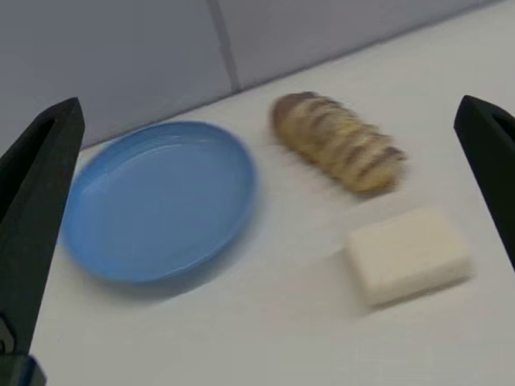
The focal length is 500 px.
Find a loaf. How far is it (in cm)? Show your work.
Pixel: (338, 142)
Opposite edges: (277, 99), (398, 184)
Size in pixels = √((398 - 277)² + (184 - 99)²) = 148 px
Physical size ≈ 15.2 cm
Distance = focal length · physical size / size in pixels = 500 · 15.2 / 148 = 51.4 cm
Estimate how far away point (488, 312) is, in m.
0.366
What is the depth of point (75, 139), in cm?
11.5
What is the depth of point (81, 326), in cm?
42.9
